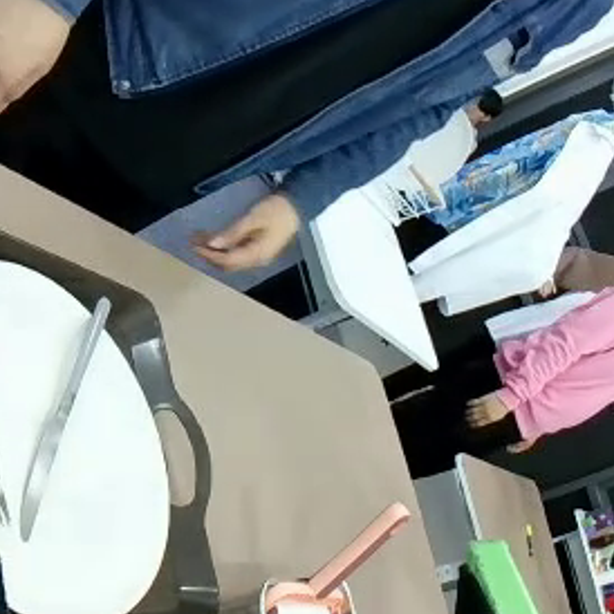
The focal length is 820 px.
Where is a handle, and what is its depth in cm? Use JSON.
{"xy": [395, 514], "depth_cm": 66.4}
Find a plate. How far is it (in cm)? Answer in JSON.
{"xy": [86, 565], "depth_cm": 52.2}
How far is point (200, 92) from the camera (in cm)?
76.1
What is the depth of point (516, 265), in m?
2.11
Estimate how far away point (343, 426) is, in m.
1.08
